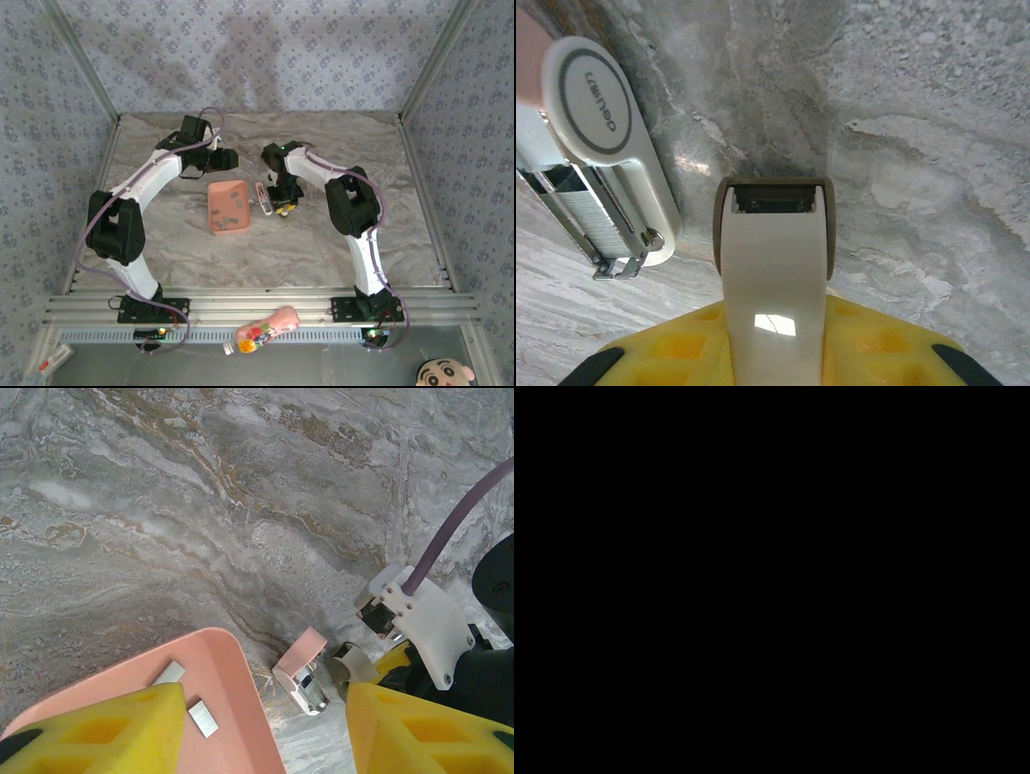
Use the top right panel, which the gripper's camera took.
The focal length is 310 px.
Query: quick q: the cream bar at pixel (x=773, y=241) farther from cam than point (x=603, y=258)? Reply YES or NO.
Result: NO
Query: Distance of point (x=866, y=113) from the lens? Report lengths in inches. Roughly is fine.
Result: 3in
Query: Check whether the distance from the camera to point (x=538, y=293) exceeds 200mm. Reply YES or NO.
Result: NO
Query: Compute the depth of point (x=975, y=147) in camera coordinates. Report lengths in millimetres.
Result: 78mm
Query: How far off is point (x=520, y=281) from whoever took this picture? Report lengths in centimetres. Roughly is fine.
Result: 12cm
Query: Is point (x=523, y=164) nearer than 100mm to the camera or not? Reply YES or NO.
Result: YES
